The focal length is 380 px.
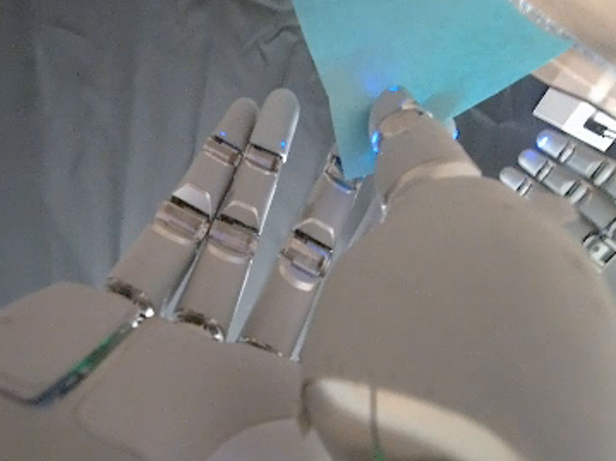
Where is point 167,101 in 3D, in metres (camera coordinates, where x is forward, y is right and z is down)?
(0.496, -0.186, -0.155)

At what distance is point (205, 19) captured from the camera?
46.3 centimetres

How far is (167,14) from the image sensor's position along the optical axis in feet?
1.469

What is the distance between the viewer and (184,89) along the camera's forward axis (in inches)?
19.49

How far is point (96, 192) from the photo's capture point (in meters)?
0.530

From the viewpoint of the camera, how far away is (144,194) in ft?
1.812

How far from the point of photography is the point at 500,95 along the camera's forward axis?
68.3 cm

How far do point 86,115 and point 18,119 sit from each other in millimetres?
80

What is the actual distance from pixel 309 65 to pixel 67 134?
330 mm

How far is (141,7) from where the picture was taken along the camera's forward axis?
0.437 meters

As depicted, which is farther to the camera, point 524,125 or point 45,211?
point 524,125

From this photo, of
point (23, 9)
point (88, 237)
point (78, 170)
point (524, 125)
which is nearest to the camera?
point (23, 9)

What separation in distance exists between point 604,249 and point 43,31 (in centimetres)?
59.0

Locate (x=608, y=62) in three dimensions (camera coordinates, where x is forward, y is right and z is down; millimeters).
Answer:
(348, 248, -128)

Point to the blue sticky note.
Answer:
(417, 26)

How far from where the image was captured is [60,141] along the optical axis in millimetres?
482

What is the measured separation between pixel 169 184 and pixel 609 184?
0.505 m

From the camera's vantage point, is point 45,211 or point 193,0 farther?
point 45,211
